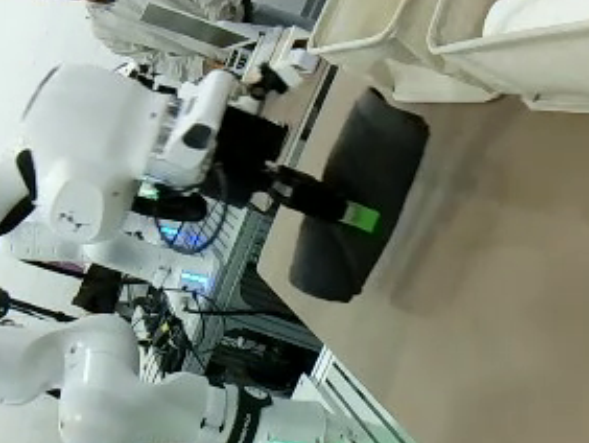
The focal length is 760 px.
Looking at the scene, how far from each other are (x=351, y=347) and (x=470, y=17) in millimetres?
378

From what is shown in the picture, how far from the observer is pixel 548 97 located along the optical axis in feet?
2.016

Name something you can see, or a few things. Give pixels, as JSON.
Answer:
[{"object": "white towel", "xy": [558, 7]}]

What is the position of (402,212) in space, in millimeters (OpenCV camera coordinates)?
(107, -10, 762)

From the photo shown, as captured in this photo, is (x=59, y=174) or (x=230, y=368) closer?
(x=59, y=174)

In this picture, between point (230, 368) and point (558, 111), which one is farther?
point (230, 368)

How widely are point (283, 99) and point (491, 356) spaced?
163.2 centimetres

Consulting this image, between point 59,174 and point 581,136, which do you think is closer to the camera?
point 581,136

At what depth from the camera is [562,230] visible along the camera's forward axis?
0.566 meters

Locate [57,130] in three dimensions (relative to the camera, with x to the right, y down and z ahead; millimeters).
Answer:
(-216, -86, 673)

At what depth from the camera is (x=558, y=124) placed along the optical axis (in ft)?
2.043

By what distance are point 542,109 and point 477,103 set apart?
5.65 inches

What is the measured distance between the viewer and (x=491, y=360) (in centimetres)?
59.1

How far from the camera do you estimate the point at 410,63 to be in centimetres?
75.7

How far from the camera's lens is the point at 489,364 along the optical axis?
0.588 metres

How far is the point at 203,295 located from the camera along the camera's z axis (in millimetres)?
2089

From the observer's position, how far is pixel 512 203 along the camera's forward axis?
0.648m

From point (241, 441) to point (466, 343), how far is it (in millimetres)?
537
